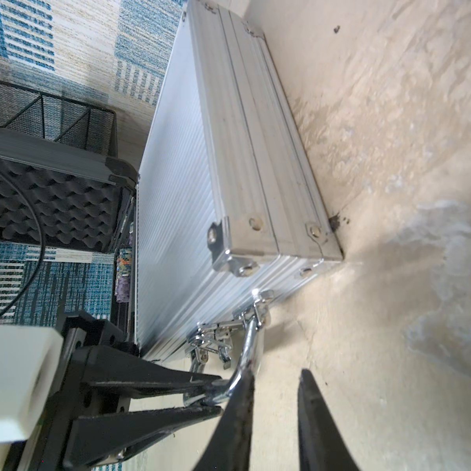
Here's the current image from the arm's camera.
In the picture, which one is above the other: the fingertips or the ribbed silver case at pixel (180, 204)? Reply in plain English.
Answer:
The ribbed silver case at pixel (180, 204) appears above the fingertips in the picture.
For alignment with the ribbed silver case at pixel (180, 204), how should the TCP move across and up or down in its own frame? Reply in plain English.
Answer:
The in-plane displacement from the gripper axis to the ribbed silver case at pixel (180, 204) amounts to 6.8 cm to the left and 2.2 cm up.
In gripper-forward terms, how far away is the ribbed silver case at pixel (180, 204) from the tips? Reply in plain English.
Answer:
Measured along the approach axis, the fingertips are short of the ribbed silver case at pixel (180, 204) by 11.2 cm.
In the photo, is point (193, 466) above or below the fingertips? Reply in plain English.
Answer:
In the photo, point (193, 466) is below the fingertips.
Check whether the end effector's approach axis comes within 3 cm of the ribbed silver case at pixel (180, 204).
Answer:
no
